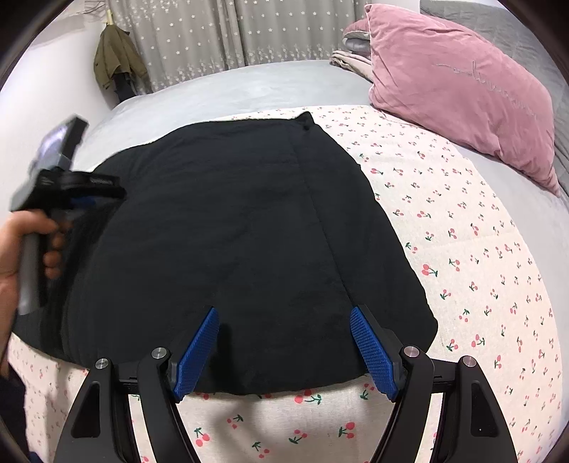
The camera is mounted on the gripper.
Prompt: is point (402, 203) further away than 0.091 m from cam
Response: yes

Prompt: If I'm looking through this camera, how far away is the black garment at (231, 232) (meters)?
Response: 0.170 m

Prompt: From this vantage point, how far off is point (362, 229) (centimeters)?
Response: 15.8 cm

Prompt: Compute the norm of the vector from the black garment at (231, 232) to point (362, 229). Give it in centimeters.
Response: 10.1 cm

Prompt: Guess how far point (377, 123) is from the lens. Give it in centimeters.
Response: 34.2 cm

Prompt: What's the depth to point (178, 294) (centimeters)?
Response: 14.3 cm

